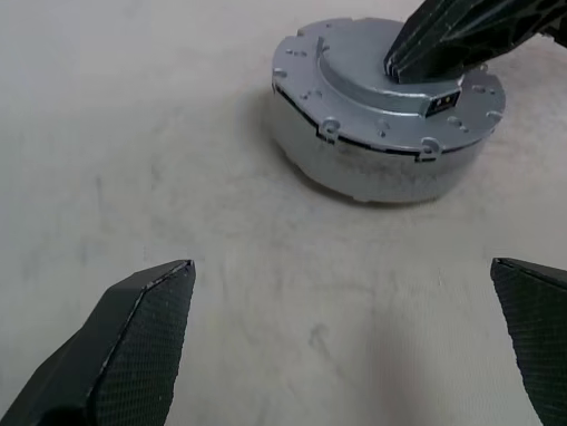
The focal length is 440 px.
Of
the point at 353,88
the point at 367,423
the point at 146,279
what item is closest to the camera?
the point at 146,279

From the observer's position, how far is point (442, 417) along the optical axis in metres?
0.124

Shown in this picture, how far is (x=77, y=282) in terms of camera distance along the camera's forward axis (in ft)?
0.483

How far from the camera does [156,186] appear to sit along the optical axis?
179 mm

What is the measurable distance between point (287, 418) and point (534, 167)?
16.5 centimetres

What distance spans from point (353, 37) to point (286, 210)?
76 millimetres

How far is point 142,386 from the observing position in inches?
2.72

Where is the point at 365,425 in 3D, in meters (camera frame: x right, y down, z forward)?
(0.024, 0.061, 0.122)

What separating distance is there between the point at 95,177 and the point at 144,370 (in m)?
0.128

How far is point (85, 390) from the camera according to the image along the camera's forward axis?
55 mm

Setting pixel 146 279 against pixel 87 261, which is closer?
pixel 146 279

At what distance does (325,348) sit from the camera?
0.450ft

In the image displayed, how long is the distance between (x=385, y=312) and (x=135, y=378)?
100mm

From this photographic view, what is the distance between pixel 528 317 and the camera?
85 mm

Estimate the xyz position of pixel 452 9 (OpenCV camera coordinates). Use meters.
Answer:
(0.056, -0.067, 0.145)

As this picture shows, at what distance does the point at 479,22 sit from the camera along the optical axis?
5.69 inches

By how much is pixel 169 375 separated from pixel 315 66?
0.438ft

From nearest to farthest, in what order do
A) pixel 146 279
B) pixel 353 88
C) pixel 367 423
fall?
pixel 146 279 < pixel 367 423 < pixel 353 88

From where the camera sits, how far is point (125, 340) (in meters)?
0.065

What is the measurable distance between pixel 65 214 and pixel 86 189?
1.4 centimetres

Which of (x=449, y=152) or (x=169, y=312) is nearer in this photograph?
(x=169, y=312)

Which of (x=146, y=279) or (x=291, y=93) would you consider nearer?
(x=146, y=279)

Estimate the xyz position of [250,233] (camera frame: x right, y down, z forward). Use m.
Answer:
(-0.013, 0.008, 0.166)
